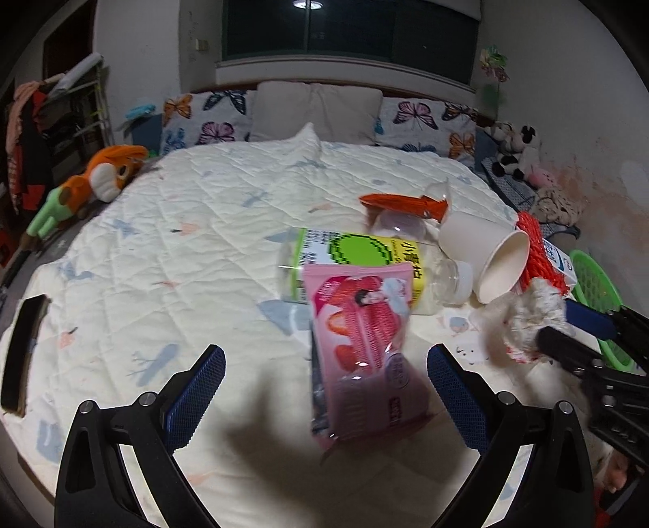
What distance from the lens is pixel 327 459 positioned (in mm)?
124

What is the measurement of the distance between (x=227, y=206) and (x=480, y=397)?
33.5cm

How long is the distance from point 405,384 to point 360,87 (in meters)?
1.209

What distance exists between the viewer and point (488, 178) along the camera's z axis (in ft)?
3.637

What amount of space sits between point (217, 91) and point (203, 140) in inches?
10.10

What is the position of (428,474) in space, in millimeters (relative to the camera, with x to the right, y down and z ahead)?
(68, 129, 113)

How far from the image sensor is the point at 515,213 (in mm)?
362

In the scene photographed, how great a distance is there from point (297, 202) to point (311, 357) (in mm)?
220

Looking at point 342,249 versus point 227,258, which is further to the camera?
point 227,258

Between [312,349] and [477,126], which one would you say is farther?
[477,126]

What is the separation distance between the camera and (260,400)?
149 mm

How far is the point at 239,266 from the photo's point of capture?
23.5cm

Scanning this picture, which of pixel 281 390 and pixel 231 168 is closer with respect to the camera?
pixel 281 390

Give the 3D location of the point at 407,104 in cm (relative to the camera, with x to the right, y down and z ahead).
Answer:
(39.2, -79.7, 91.3)

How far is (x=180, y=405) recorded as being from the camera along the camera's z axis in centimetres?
6.5

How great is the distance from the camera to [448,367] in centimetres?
8.7

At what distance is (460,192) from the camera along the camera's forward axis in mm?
398

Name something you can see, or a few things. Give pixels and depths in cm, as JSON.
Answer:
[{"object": "pink wrapper", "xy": [361, 345], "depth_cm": 13.6}]
